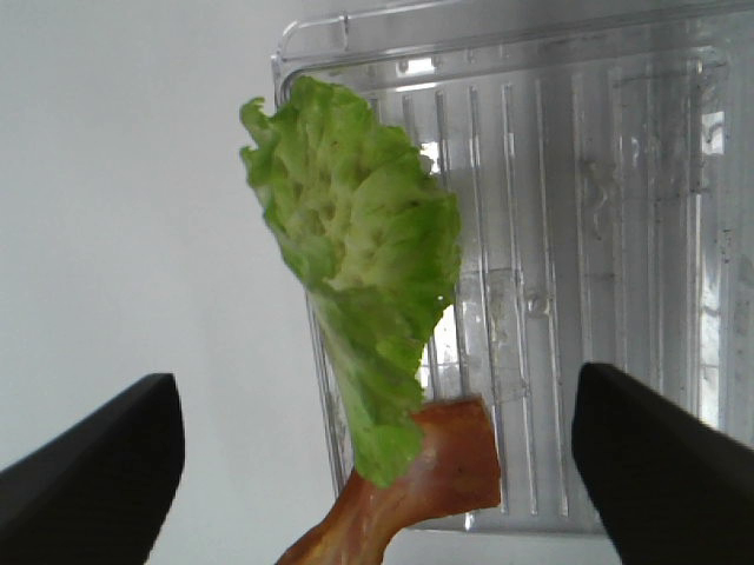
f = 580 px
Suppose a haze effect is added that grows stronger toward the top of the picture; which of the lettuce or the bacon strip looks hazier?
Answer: The lettuce.
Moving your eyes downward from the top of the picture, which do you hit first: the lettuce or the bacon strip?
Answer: The lettuce.
